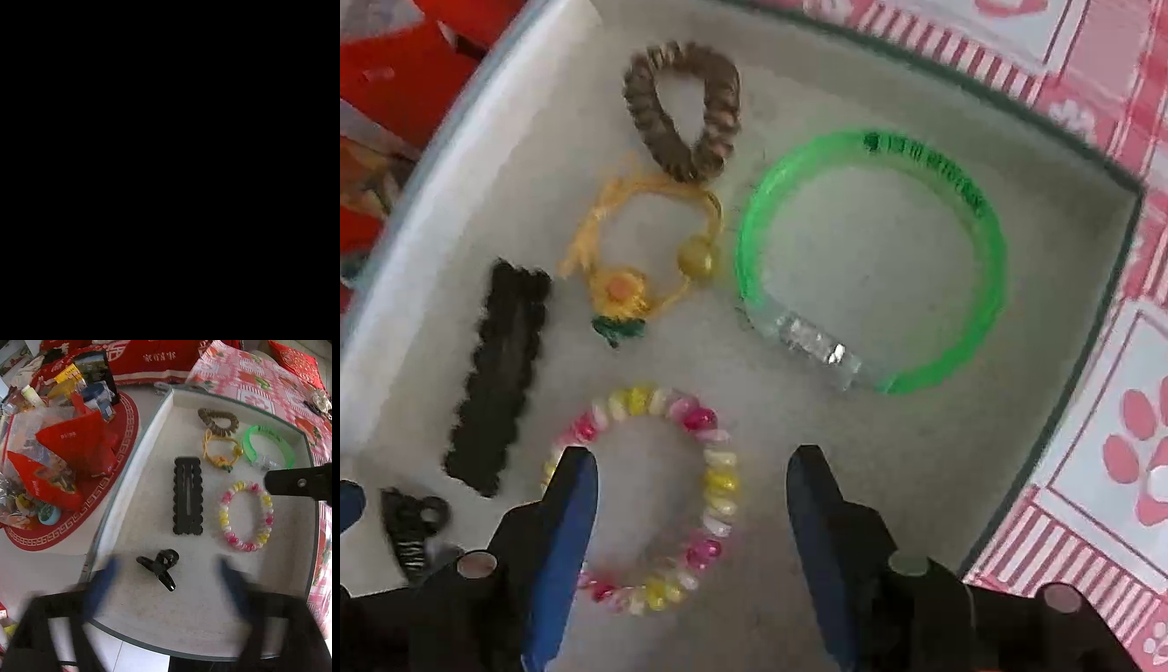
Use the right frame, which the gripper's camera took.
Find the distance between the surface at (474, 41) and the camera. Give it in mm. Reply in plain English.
The surface at (474, 41) appears at a camera distance of 282 mm.
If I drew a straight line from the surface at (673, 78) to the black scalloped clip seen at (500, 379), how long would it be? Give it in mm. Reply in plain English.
Measured point to point, the surface at (673, 78) and the black scalloped clip seen at (500, 379) are 117 mm apart.
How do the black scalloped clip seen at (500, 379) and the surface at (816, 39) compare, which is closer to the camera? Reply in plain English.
Of the black scalloped clip seen at (500, 379) and the surface at (816, 39), the camera is closer to the surface at (816, 39).
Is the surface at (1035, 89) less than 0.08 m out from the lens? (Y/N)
N
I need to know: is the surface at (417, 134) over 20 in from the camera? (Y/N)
N
